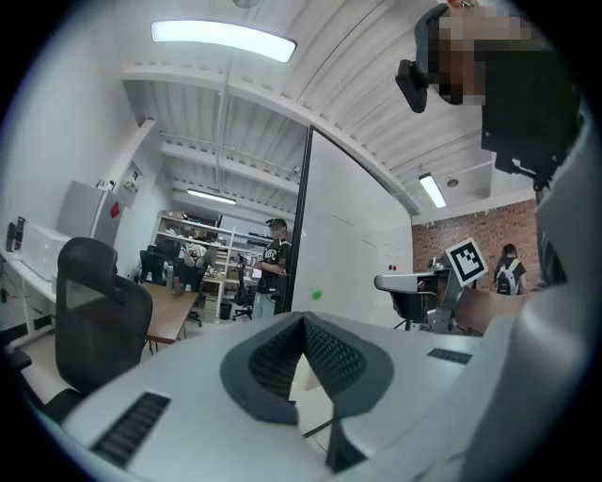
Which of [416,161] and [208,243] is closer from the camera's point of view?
[416,161]

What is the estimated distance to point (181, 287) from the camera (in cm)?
110.9

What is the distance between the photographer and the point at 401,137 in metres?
1.582

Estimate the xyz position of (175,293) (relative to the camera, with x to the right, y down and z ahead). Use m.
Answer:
(-1.203, 0.514, 1.034)

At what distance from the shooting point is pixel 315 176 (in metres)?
0.481

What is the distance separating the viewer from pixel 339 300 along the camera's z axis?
47.7 cm

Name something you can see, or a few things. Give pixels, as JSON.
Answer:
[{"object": "person", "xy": [276, 253]}]

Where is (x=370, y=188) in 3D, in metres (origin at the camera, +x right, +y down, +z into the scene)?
(0.377, -0.281, 0.721)

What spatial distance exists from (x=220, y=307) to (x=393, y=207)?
10.747ft

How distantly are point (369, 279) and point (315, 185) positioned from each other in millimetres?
473

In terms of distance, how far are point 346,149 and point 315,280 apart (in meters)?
2.038

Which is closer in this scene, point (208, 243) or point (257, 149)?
point (257, 149)

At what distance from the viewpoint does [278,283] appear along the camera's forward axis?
364 millimetres

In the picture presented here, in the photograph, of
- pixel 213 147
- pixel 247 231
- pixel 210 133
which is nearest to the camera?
pixel 210 133

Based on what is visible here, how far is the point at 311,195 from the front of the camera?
45.9 centimetres

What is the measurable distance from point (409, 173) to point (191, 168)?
4.858 metres

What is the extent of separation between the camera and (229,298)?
137.96 inches

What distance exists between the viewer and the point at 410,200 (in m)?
2.699
